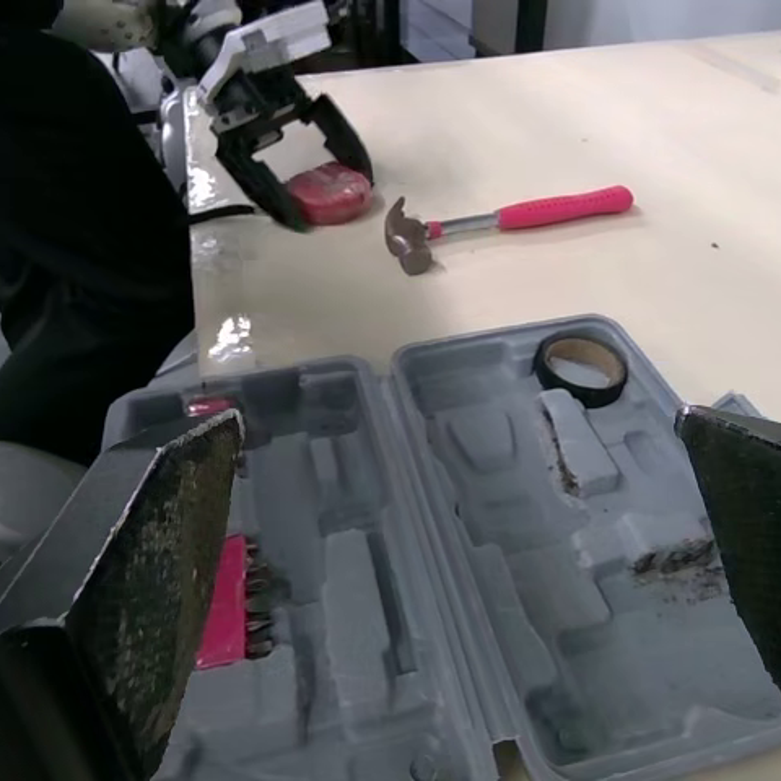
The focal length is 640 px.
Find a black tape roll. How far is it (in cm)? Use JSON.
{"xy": [573, 349], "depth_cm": 30.8}
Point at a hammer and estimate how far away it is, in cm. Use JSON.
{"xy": [407, 236], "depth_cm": 40.3}
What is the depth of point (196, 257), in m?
0.415
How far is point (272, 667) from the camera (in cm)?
20.5
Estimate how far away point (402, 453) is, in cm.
26.7
